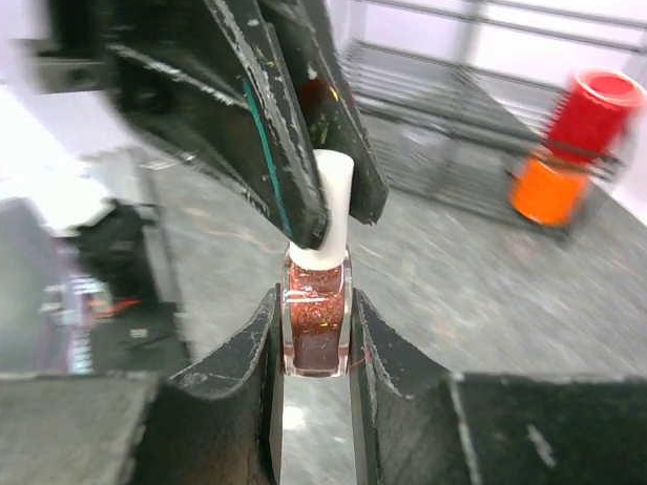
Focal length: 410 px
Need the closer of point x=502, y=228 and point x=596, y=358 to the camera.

point x=596, y=358

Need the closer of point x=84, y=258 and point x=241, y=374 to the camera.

point x=241, y=374

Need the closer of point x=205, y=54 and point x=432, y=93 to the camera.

point x=205, y=54

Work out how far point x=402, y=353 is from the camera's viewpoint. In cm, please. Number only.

9.5

